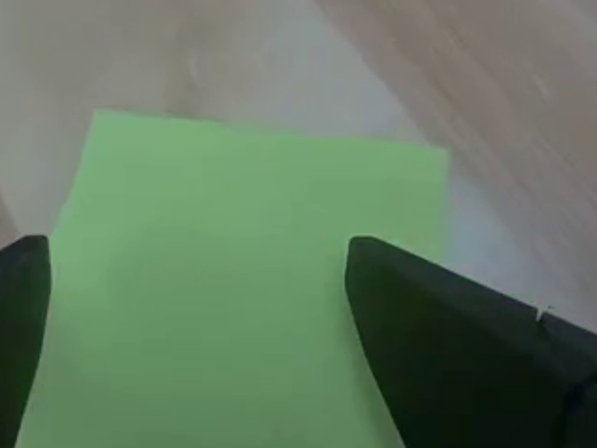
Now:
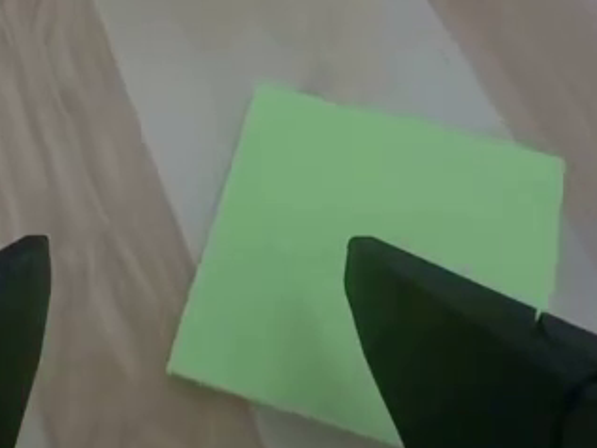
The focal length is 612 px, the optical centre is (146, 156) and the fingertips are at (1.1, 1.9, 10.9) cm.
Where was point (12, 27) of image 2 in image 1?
out of view
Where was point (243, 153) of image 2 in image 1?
[79, 186]
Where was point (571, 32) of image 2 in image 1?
out of view
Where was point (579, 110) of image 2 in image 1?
[487, 75]
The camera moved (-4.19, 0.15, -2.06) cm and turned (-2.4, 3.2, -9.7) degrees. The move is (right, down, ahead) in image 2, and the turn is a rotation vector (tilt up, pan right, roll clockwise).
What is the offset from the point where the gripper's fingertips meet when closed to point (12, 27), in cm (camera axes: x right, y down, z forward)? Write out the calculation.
In image 1: out of view, so can't triangulate
Depth ≈ 17.8 cm
Right of the camera = (x − centre x) × depth ÷ focal length = (12 − 146) × 17.8 ÷ 612 = -3.9 cm
Down from the camera = (y − centre y) × depth ÷ focal length = (27 − 156) × 17.8 ÷ 612 = -3.8 cm
Offset = (right, down, depth) − fingertips = (-3.9, -3.8, 17.8) − (1.1, 1.9, 10.9) = (-5.0, -5.7, 6.9) cm
Is that point where the fingertips would close? no
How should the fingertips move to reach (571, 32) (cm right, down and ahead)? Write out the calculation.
In image 1: out of view, so can't triangulate
Depth ≈ 16.0 cm
Right of the camera ≈ 11.3 cm
Down from the camera ≈ -3.3 cm
Offset = (right, down, depth) − fingertips = (11.3, -3.3, 16.0) − (1.1, 1.9, 10.9) = (10.2, -5.2, 5.1) cm
Is that point where the fingertips would close? no
